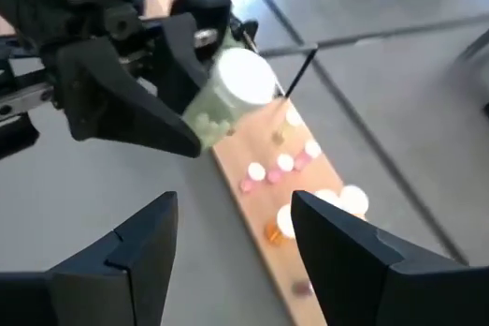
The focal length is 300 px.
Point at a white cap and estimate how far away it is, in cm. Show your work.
Position in the image: (352, 196)
Endpoints: (340, 193), (368, 206)
Apparent span = sqrt((368 - 340)**2 + (206 - 193)**2) = 31 px
Physical span ~ 4.5 cm
Depth = focal length * physical span / apparent span = 300 * 4.5 / 31 = 43.5 cm
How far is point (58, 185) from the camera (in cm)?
49.7
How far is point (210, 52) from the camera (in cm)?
24.9
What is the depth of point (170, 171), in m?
0.549
